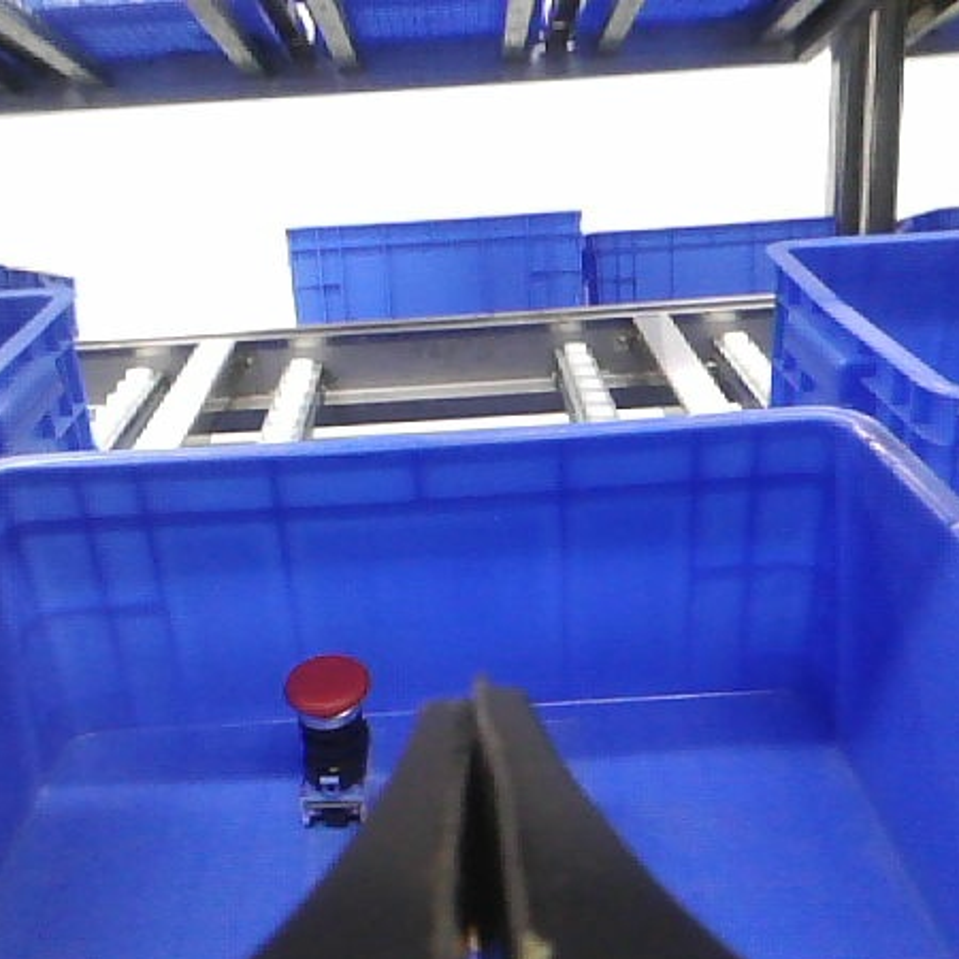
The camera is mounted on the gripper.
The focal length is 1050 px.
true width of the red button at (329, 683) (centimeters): 3.8
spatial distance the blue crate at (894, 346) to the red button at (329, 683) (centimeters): 36.0
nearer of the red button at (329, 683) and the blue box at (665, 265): red button
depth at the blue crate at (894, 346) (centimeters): 58.5
